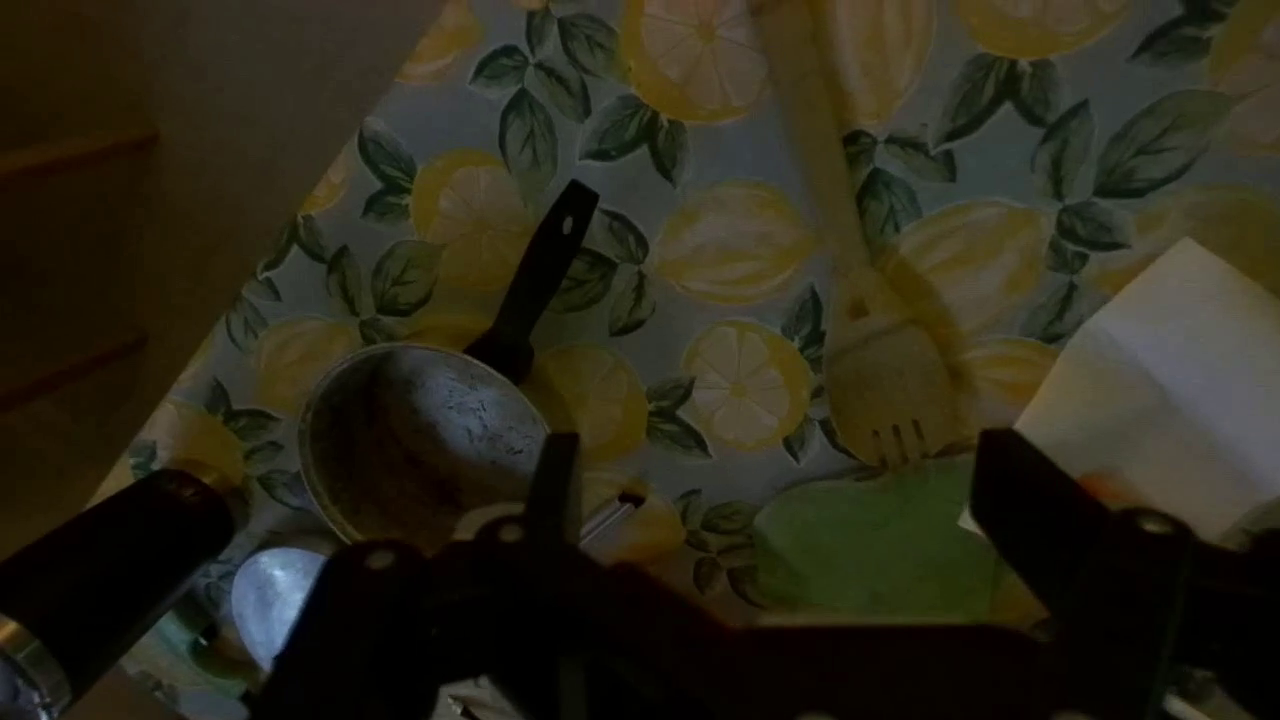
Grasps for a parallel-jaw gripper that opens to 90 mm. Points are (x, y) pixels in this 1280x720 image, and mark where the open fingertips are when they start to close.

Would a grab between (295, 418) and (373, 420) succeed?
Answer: Yes

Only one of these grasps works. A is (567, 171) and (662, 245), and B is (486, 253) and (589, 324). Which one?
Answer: B

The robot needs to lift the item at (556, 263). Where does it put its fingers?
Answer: [[514, 250], [584, 293]]

